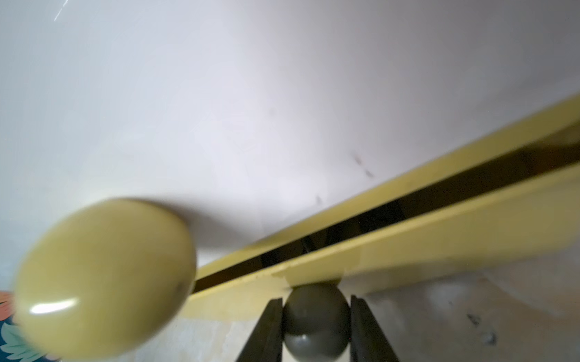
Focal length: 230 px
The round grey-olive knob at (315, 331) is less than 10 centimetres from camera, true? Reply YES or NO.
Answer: YES
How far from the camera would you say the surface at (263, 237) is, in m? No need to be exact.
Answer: 0.07 metres
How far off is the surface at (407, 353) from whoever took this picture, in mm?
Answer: 96 millimetres
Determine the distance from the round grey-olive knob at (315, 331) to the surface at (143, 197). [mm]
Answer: 65 millimetres
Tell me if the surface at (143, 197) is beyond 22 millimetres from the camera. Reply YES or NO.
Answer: YES
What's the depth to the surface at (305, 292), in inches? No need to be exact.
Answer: 3 inches
